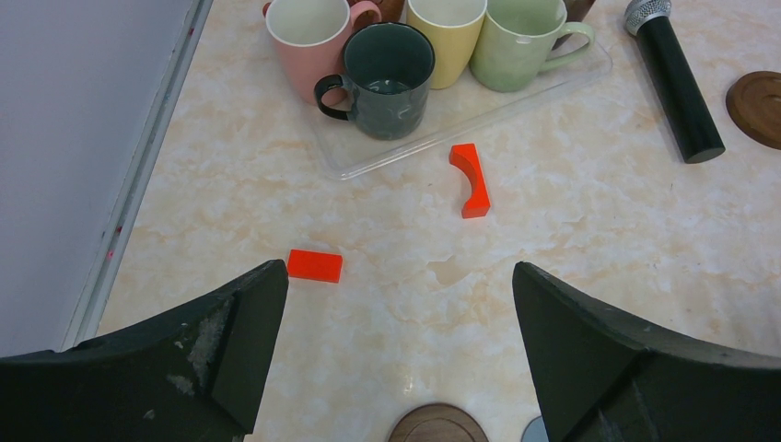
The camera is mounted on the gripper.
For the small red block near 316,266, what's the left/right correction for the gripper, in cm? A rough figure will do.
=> Just about 8 cm to the left.
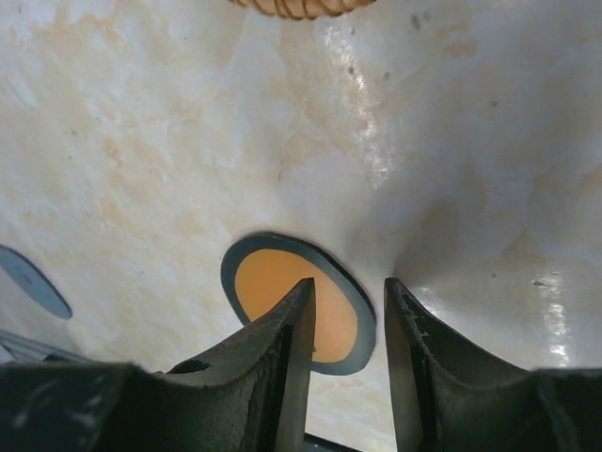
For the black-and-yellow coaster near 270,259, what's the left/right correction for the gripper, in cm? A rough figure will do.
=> Just about 3 cm to the left.
